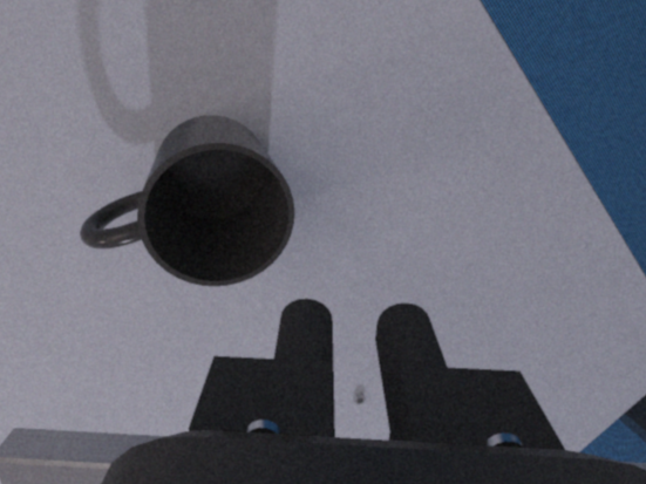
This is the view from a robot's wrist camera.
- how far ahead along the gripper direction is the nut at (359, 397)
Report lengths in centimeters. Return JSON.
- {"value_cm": 19.1}
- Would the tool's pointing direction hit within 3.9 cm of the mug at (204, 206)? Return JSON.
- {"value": false}
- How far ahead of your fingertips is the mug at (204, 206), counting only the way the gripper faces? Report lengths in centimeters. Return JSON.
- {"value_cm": 16.4}
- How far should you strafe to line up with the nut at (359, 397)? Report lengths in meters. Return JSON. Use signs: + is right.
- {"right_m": 0.027}
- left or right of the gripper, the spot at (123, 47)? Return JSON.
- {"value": "left"}
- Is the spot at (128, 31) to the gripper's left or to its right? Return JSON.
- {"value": "left"}
